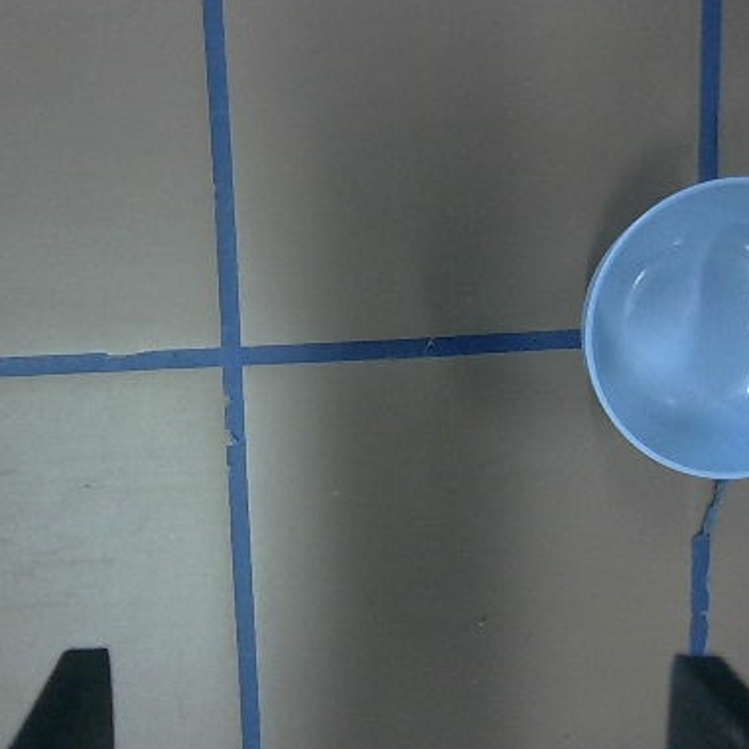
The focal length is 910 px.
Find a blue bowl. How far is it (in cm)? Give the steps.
Location: (724, 403)
Edge pixels: (700, 184), (723, 477)
Span in the image = √((723 - 700)² + (477 - 184)²) = 294 px
True span ≈ 13.3 cm
Distance from the camera = focal length × true span / span in the image = 910 × 13.3 / 294 = 41.2 cm
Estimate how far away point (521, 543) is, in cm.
48.2
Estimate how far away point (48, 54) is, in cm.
45.1
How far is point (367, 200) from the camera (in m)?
0.459
